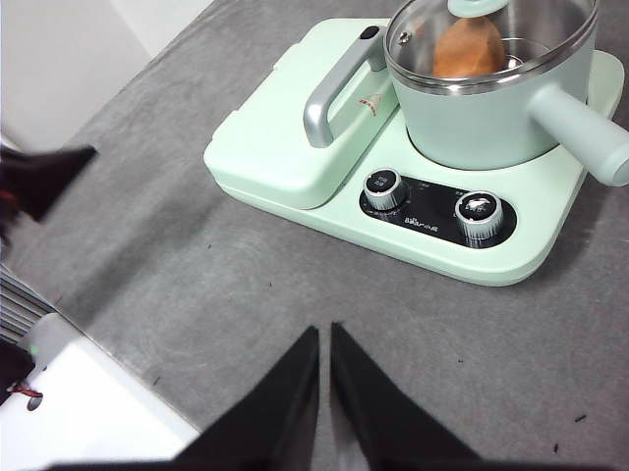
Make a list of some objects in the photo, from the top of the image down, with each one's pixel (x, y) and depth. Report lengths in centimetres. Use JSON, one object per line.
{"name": "brown egg", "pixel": [470, 47], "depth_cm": 33.9}
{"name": "mint green pot", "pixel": [514, 116], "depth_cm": 32.2}
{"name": "mint green electric cooker", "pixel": [349, 136], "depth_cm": 41.4}

